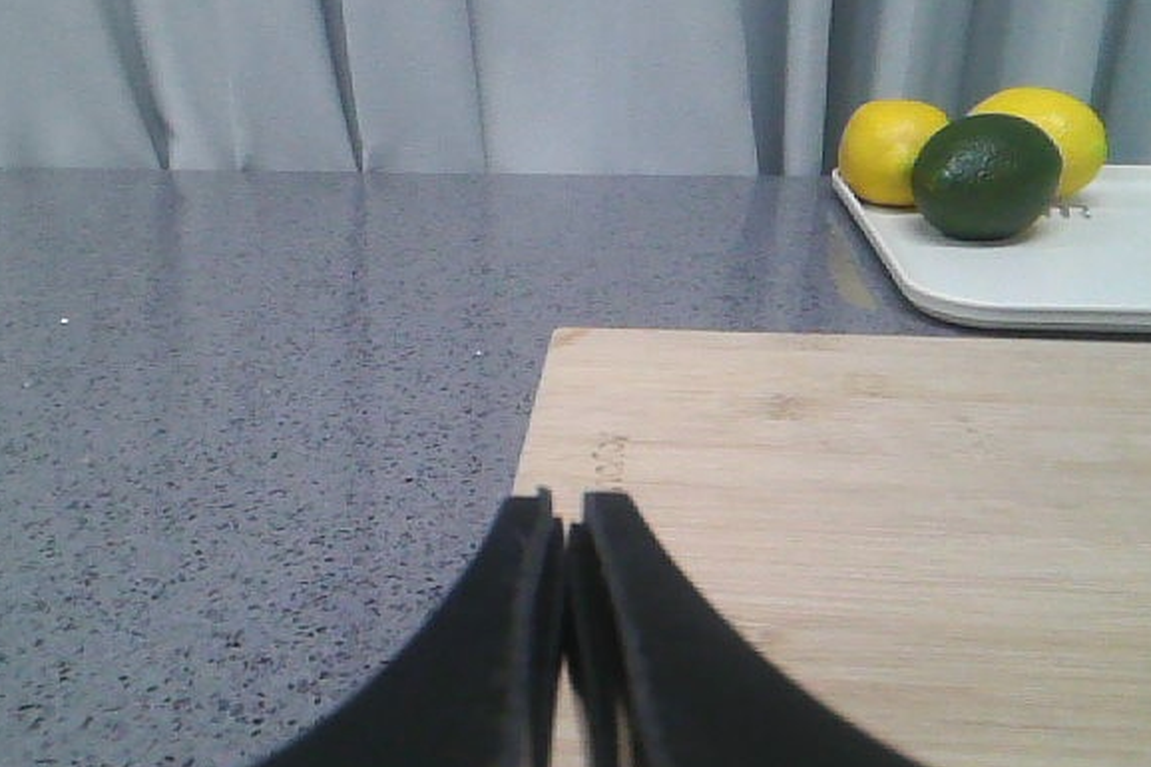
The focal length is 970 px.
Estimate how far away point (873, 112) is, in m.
0.58
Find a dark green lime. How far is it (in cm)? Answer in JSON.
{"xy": [986, 174], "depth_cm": 48.8}
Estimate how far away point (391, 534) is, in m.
0.28
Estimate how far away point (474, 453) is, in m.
0.32
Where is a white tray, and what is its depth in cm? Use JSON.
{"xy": [1110, 263], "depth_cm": 48.7}
